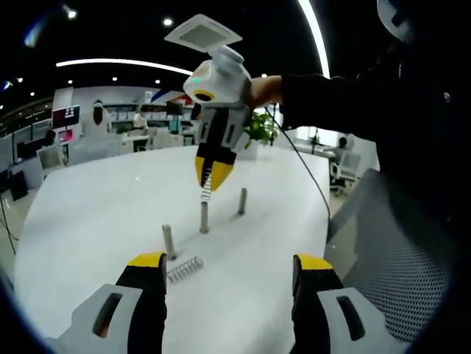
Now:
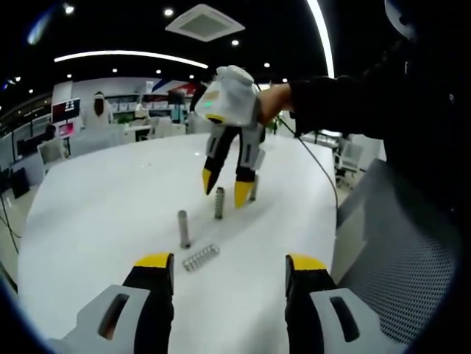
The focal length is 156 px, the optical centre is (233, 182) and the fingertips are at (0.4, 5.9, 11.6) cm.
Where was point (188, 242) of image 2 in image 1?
[173, 254]
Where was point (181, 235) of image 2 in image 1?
[166, 247]
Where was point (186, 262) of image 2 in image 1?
[171, 274]
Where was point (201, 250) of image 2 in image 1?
[185, 262]
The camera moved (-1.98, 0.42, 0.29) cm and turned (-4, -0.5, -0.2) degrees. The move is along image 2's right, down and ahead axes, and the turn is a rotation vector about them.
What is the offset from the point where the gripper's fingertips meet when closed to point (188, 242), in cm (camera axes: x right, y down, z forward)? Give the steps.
Match in image 1: (173, 254)
Lens distortion: too large to triangulate
Depth by eye ≈ 19.8 cm
Right of the camera ≈ -6.2 cm
Down from the camera ≈ 8.2 cm
From the fingertips = (right, down, depth) - fingertips = (-6.2, 8.2, 19.8) - (0.4, 5.9, 11.6) = (-6.6, 2.3, 8.2) cm
If I closed now, would that point be between the fingertips? no
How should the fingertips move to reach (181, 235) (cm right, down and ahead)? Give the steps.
Match in image 1: (166, 247)
Lens distortion: too large to triangulate
Depth by eye ≈ 19.0 cm
Right of the camera ≈ -6.9 cm
Down from the camera ≈ 7.0 cm
From the fingertips = (right, down, depth) - fingertips = (-6.9, 7.0, 19.0) - (0.4, 5.9, 11.6) = (-7.3, 1.1, 7.4) cm
If I closed now, would that point be between the fingertips? no
